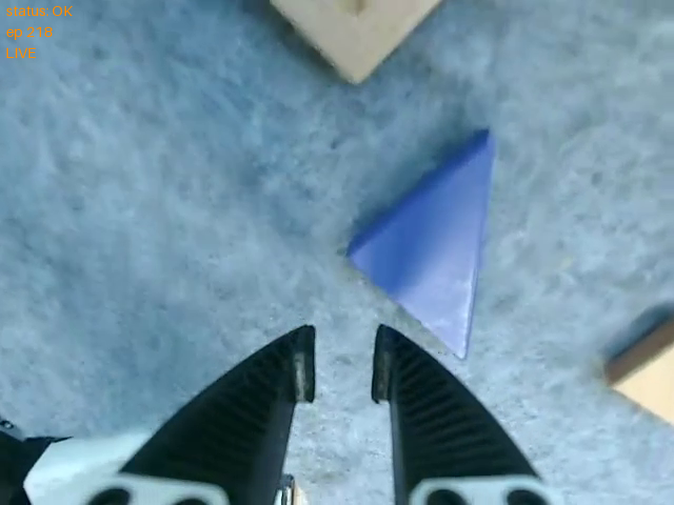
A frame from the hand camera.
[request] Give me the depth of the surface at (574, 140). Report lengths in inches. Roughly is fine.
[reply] about 4 inches
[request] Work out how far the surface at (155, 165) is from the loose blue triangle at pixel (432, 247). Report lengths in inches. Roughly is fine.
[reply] about 3 inches
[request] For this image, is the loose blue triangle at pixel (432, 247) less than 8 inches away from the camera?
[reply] yep
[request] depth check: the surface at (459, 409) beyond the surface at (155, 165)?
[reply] nope
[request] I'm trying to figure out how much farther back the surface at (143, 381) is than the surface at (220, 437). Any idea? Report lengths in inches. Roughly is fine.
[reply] about 3 inches
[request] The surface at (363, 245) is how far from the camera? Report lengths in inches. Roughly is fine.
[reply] about 5 inches
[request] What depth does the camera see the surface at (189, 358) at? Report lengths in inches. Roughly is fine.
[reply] about 6 inches
